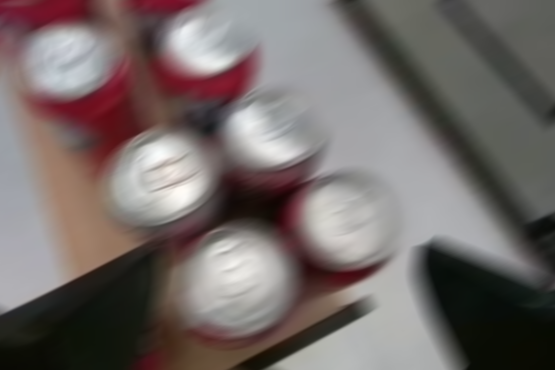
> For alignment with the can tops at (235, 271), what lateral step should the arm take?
left: 2.1 cm
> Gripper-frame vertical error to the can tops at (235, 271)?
down: 3.9 cm
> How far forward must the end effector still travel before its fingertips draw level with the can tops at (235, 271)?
6.2 cm
